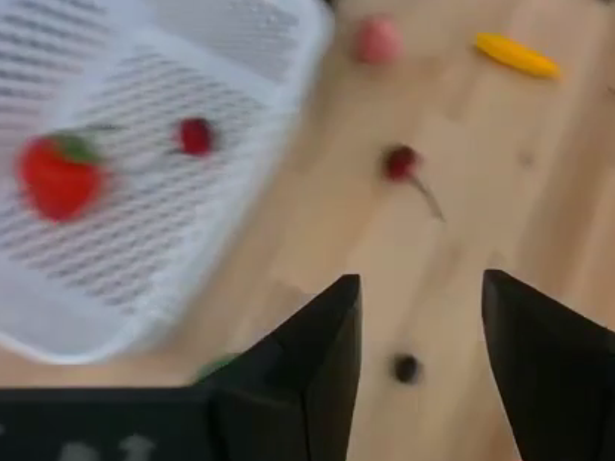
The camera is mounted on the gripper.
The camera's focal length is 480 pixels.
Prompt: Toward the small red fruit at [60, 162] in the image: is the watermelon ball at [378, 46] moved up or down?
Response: down

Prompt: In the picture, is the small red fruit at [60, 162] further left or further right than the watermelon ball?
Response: left

